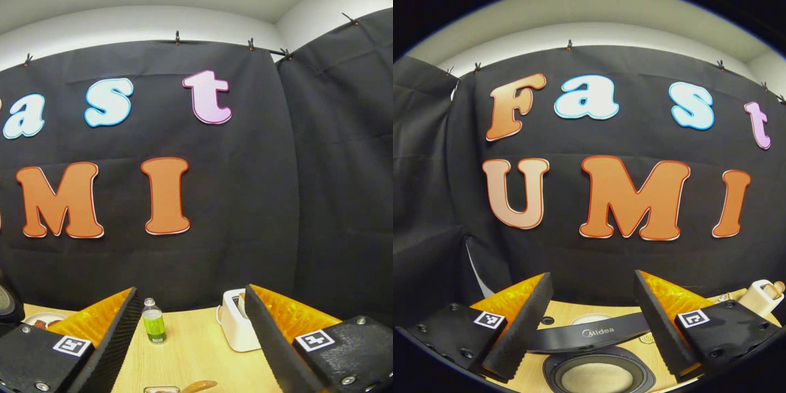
<question>How far is it from the white toaster at x=236, y=327 over to the green bottle at x=154, y=321? No need to be exact.</question>
<answer>23 centimetres</answer>
<question>Work out how far the green bottle at x=154, y=321 is from the camera's viewpoint. No need to be exact.</question>
<answer>50 centimetres</answer>
<question>Camera-to-white toaster at x=236, y=327 range? No need to be exact.</question>
<answer>44 centimetres</answer>
